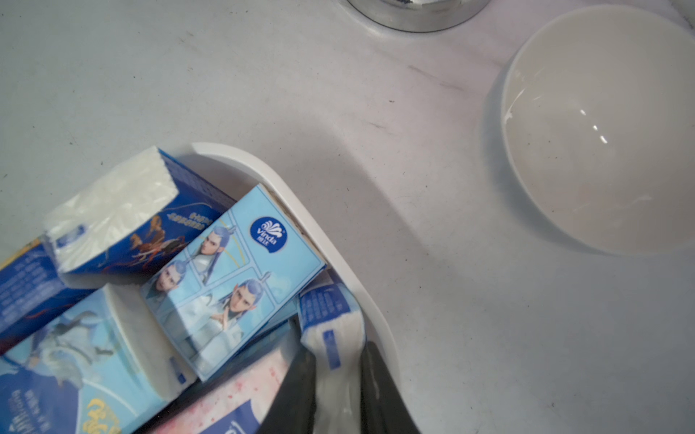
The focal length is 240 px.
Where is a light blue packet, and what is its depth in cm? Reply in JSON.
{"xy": [232, 277], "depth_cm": 11.2}
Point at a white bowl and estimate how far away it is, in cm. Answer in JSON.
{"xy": [602, 131], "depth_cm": 18.5}
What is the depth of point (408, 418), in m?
0.061
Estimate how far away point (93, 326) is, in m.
0.093
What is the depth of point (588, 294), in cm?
17.2
